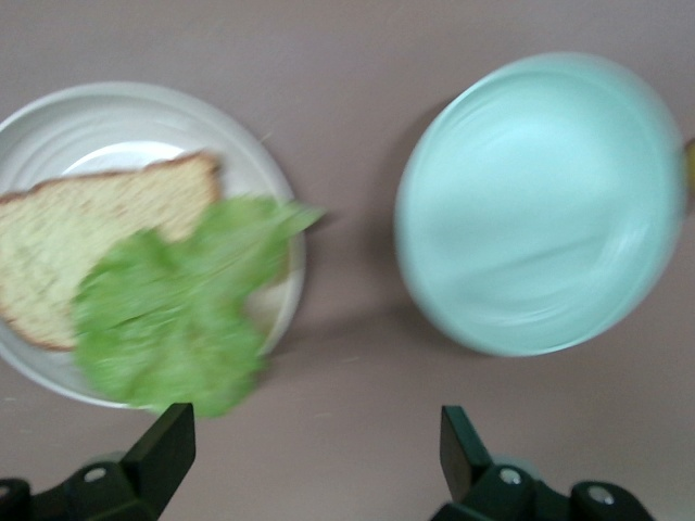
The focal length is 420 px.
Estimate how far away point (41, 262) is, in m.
0.25
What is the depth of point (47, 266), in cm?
25.4
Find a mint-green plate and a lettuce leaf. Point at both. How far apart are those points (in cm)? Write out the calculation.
Mint-green plate: at (541, 201), depth ≈ 30.4 cm
Lettuce leaf: at (167, 337), depth ≈ 24.3 cm
Gap across the image ≈ 26.0 cm
Depth gap = 30.4 - 24.3 = 6.1 cm
Straight-line distance = √(gap across the image² + depth gap²) = √(26.0² + 6.1²) = 26.7 cm
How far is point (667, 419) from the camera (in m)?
0.36
